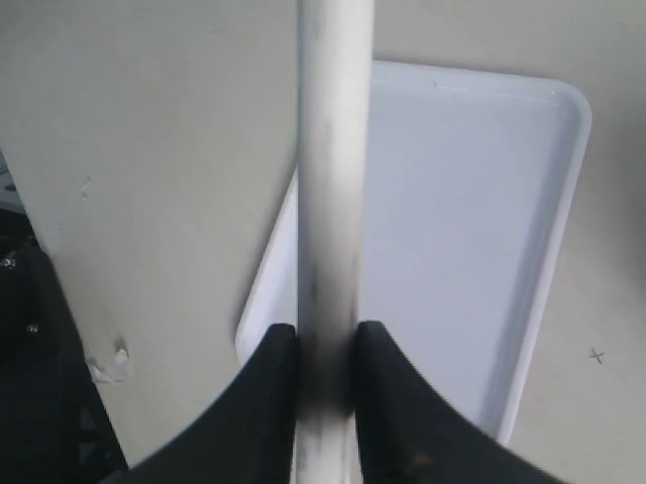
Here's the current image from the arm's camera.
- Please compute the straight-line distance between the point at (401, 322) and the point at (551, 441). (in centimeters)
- approx. 11.0 centimeters
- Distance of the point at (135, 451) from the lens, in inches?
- approx. 15.4 inches
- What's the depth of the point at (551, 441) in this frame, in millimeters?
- approx. 290 millimeters
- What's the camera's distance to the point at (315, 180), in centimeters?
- approx. 9.3 centimeters
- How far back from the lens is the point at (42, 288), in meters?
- approx. 0.456 meters
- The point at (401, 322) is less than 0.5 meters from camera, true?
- yep
